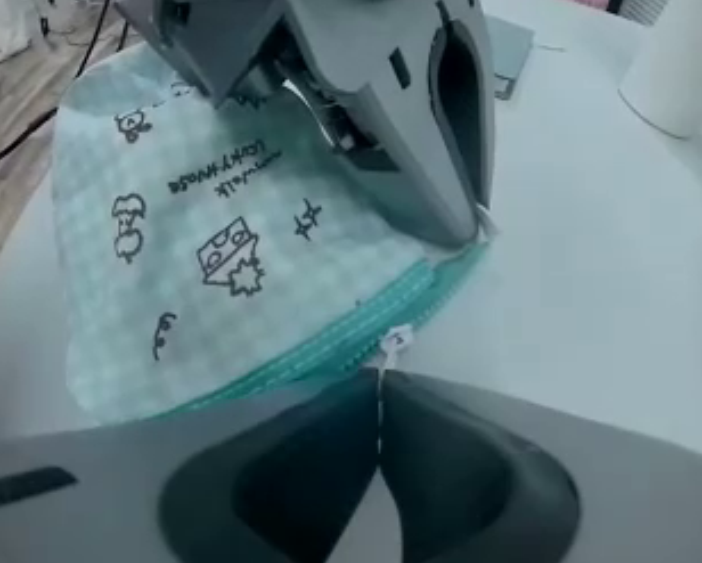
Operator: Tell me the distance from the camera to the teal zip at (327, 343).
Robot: 11.8 centimeters
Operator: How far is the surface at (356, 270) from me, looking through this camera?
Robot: 12.9 centimeters
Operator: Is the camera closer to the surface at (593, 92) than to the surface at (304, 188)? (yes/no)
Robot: No
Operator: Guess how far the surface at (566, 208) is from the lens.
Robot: 17.4 centimeters
